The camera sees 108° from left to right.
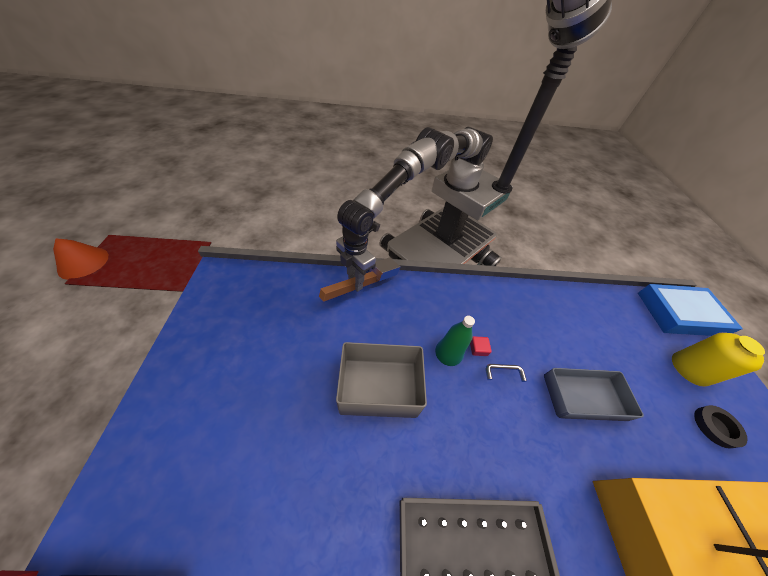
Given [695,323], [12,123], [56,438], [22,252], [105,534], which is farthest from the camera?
[12,123]

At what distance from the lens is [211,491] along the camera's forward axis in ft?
2.097

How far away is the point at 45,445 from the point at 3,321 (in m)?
0.977

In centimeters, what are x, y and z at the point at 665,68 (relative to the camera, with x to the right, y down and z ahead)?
(370.3, -288.7, 366.1)

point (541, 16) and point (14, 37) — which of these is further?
point (14, 37)

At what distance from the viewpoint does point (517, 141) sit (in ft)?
3.478

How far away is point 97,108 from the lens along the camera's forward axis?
347.6cm

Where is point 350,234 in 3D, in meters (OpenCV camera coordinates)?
(-0.089, -0.141, 0.735)

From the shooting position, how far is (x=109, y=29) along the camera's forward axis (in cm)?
350.7

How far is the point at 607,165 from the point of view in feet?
11.881

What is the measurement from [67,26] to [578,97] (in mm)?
6797

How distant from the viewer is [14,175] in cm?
258.9

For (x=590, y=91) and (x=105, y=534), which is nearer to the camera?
(x=105, y=534)

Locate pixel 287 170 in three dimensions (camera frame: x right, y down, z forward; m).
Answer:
(-1.035, -1.260, 2.984)

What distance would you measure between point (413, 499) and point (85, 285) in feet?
8.396

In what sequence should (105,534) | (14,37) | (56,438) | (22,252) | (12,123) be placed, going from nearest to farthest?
(105,534) → (56,438) → (22,252) → (12,123) → (14,37)

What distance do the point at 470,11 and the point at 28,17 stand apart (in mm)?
5416

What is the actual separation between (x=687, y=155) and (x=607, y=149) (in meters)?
0.840

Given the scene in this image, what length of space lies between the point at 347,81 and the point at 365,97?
30.9 cm

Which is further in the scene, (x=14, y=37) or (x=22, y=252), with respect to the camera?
(x=14, y=37)

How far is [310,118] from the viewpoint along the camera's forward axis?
376.9cm

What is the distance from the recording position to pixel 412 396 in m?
0.798

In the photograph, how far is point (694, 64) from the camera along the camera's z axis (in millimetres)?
3321
